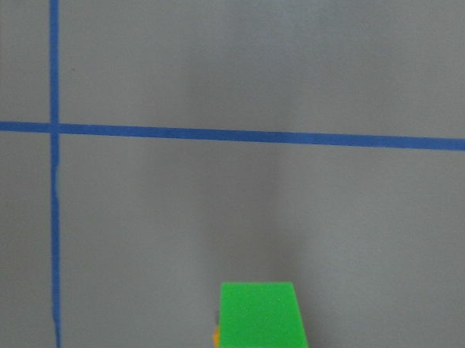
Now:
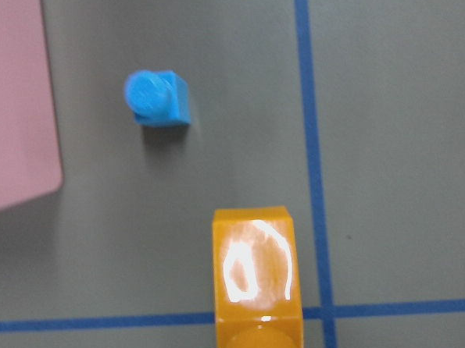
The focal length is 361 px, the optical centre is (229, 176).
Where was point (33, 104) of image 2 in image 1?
out of view
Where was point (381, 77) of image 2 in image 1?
out of view
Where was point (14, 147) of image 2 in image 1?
out of view
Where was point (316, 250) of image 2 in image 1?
[54, 78]
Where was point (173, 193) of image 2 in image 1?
out of view
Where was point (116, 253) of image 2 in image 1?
out of view
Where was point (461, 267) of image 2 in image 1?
[157, 102]
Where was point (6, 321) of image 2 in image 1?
out of view
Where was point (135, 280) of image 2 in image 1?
out of view
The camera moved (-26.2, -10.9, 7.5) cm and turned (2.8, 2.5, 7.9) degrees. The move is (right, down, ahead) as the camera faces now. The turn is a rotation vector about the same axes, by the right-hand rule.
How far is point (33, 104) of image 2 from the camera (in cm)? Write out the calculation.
Same point in image 1: out of view, so can't triangulate
Estimated depth: about 25.8 cm
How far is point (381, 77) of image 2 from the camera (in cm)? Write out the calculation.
Same point in image 1: out of view, so can't triangulate
Estimated depth: about 26.2 cm
